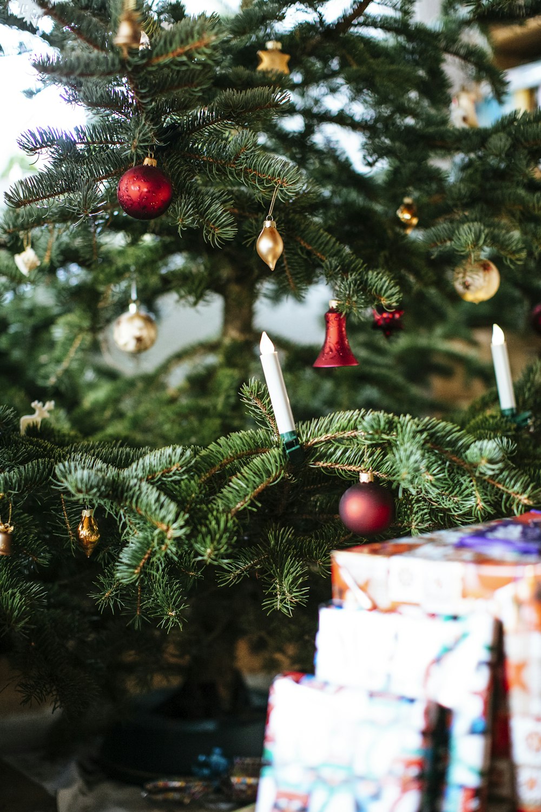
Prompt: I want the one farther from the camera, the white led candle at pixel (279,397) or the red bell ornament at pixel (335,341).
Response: red bell ornament

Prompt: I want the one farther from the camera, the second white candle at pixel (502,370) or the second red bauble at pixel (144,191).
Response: second white candle

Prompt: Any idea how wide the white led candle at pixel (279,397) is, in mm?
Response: 16

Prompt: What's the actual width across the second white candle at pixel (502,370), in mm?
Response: 19

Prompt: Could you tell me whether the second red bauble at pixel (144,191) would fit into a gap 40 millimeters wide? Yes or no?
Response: No

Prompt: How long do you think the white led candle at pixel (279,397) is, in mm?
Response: 129

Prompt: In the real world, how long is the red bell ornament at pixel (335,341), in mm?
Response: 75

